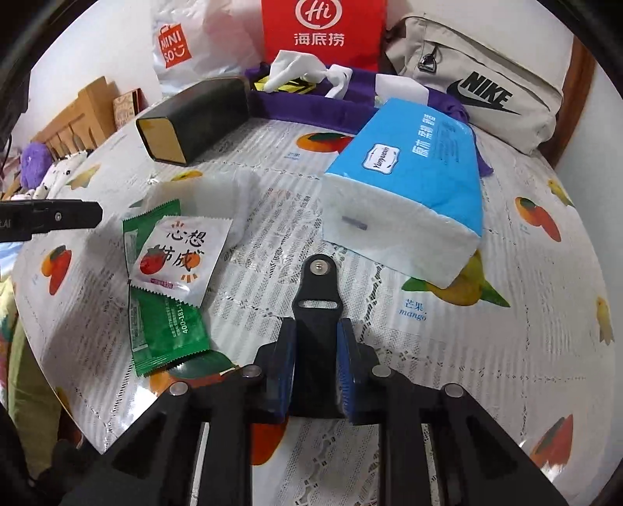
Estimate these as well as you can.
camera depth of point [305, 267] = 0.145 meters
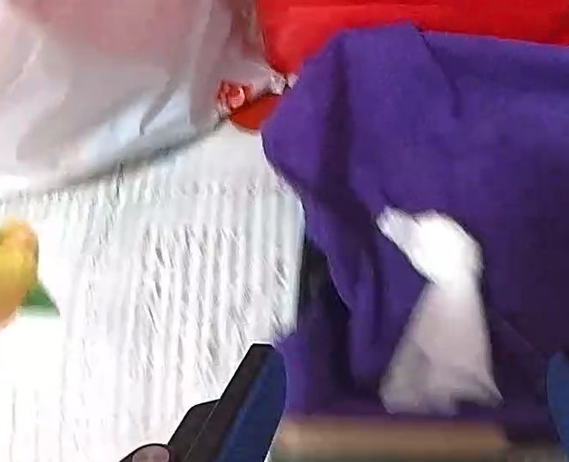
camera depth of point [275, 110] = 0.255 meters
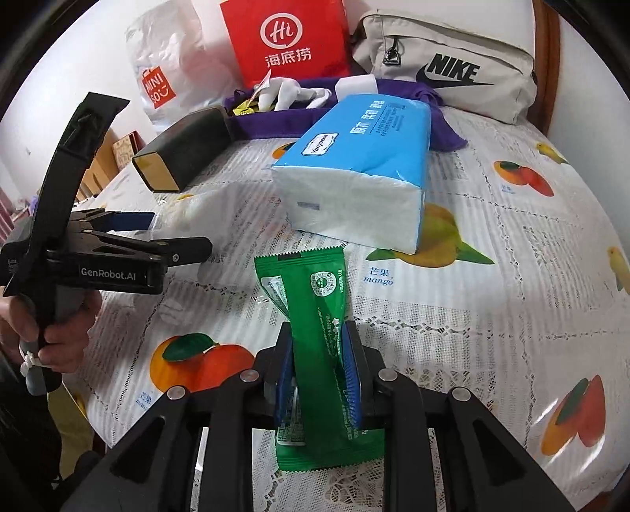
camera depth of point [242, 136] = 0.292 meters
